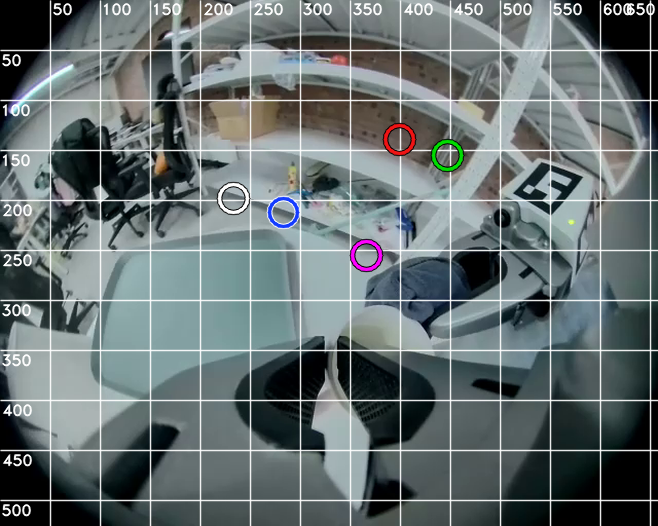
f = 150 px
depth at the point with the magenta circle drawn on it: 46 inches
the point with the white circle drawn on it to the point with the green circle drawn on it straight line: 74 inches
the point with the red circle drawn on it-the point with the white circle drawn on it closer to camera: the point with the red circle drawn on it
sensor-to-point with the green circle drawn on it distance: 34 inches
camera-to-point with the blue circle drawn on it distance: 51 inches
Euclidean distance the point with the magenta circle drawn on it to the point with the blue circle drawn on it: 31 inches
